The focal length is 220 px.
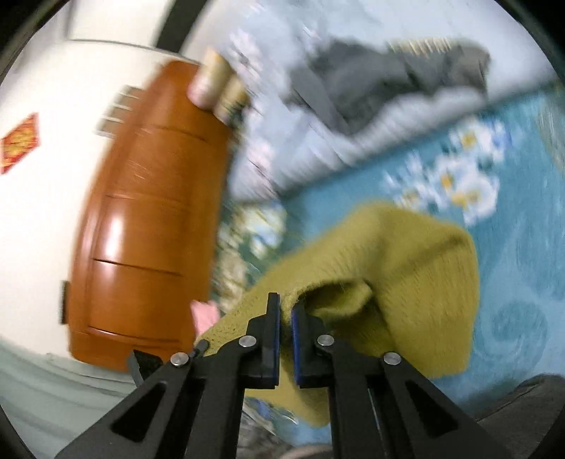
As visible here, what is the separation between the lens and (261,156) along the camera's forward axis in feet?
1.710

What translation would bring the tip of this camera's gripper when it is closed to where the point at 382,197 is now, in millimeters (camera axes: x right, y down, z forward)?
(163, -110, 192)

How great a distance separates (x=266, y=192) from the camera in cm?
54.6

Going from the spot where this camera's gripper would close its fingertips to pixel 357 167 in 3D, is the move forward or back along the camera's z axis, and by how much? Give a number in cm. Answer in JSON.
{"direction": "forward", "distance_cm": 24.0}

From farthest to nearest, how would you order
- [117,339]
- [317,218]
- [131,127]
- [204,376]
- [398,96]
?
1. [131,127]
2. [117,339]
3. [317,218]
4. [398,96]
5. [204,376]

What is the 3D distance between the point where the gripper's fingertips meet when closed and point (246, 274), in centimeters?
50.8

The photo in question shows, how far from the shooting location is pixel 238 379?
5.8cm

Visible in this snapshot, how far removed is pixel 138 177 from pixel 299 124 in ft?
2.336

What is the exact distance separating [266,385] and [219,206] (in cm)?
91.5

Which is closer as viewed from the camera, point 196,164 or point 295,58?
point 295,58

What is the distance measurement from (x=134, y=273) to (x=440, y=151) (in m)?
0.955

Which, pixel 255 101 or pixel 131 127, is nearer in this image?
pixel 255 101

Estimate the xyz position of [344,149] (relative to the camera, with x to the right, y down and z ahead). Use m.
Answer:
(0.110, -0.164, 0.346)

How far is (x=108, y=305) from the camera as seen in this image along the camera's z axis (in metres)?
0.611

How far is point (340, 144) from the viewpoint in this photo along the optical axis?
347mm

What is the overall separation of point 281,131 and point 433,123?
34.8 centimetres

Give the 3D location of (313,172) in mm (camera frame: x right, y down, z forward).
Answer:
(63, -140, 415)

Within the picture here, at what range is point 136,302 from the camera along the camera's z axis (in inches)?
26.64

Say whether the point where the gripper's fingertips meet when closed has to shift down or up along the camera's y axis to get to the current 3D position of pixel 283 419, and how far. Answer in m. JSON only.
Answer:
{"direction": "down", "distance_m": 0.379}

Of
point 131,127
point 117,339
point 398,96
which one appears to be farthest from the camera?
point 131,127

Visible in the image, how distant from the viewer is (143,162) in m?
0.760

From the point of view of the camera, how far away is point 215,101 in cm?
89.1

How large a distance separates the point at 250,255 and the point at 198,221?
0.369 m

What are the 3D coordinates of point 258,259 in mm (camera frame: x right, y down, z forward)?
(-62, 46, 585)

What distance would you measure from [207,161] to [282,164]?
2.009 feet

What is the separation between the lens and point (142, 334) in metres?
0.664

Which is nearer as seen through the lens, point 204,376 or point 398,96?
point 204,376
